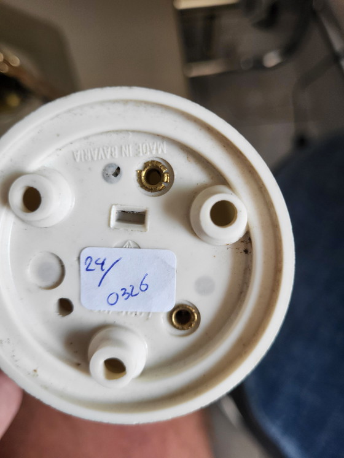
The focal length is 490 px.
The scene depth at the white paper sticker located at (128, 279) is eleven centimetres.
The camera is separated from the brass screw terminal located at (153, 176) by eleven centimetres.
Measured from the camera, the rectangular slot opening located at (128, 218) is eleven centimetres away.
The image puts the spot at (68, 39) at a depth of fifteen centimetres.
